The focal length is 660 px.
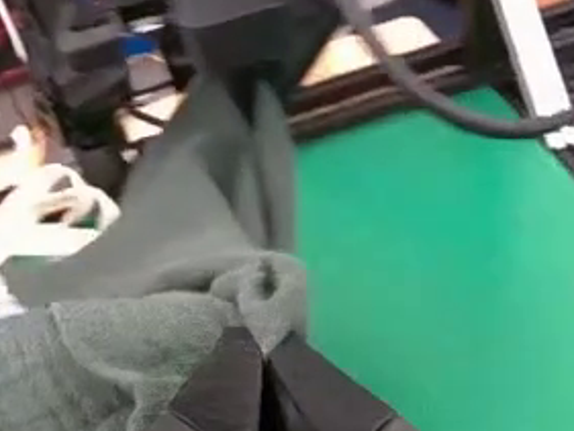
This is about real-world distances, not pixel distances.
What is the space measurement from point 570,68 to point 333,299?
0.331 meters

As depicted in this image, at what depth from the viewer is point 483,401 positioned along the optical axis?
1.316 feet

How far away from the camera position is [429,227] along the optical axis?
52.1 cm

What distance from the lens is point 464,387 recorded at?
0.410 metres

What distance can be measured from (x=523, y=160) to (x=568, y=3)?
0.692 feet

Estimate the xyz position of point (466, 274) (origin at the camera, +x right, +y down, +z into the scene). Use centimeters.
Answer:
(12.0, 4.2, 47.8)

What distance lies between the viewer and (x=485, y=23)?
0.603 meters

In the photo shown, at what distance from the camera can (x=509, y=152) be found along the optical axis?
1.862 ft

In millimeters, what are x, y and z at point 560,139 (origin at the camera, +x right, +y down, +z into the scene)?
(210, -58, 561)

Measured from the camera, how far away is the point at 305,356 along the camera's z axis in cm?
9.6

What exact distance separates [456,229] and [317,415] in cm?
45.3

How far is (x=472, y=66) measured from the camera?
0.633 m

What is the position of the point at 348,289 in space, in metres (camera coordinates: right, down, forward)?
(0.042, 0.054, 0.489)

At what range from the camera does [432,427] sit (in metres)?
0.394

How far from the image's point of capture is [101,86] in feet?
1.784

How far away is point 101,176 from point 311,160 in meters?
0.195

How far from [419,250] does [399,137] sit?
14.6 cm

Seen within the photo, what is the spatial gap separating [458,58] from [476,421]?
0.375 metres
